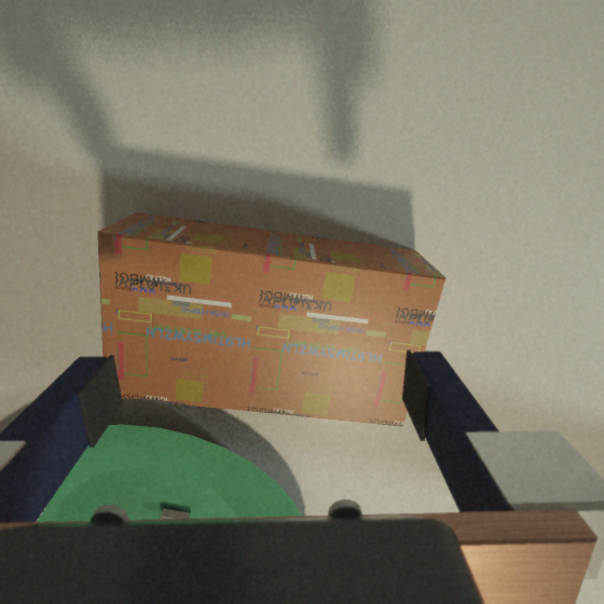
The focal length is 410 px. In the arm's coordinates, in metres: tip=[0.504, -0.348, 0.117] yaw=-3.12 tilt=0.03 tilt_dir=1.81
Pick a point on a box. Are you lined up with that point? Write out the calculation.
Box: pixel (262, 318)
Spot straight below the gripper: (269, 314)
Offset right in the image ≈ -0.003 m
Offset up in the image ≈ -0.002 m
Image right, in the arm's axes = (cos(yaw), sin(yaw)) = (cos(-3.12), sin(-3.12)) = (-1.000, -0.022)
Image up, in the arm's axes = (-sin(yaw), cos(yaw)) = (0.022, -1.000)
Move = offset right · image right + offset up · image up = -0.003 · (-1.000, -0.022) + (-0.002) · (0.022, -1.000) = (0.003, 0.002) m
Target = tip + move = (0.504, -0.348) + (0.003, 0.002) = (0.507, -0.346) m
Length of the move = √(0.003² + 0.002²) = 0.004 m
Lined up (within 0.02 m)? 0.004 < 0.02, so yes
